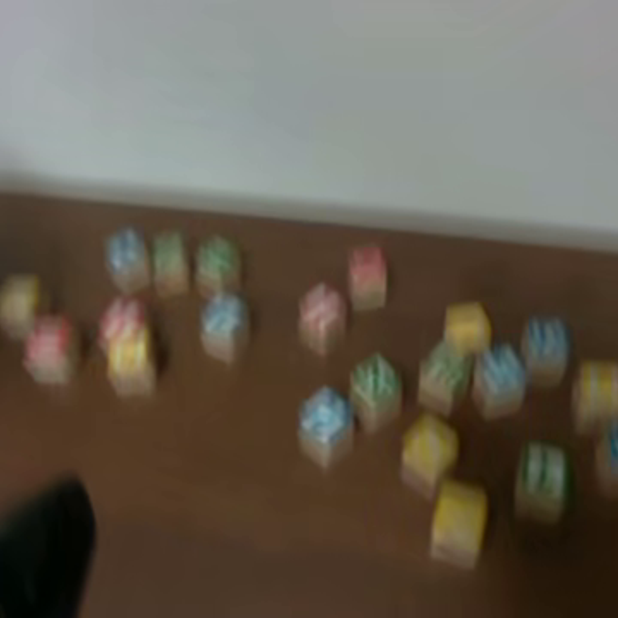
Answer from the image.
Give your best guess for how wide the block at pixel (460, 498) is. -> About 3.3 cm
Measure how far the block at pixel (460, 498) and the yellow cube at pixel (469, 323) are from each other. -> About 15.4 cm
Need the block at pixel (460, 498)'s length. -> About 5.4 cm
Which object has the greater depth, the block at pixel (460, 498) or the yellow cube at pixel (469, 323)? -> The yellow cube
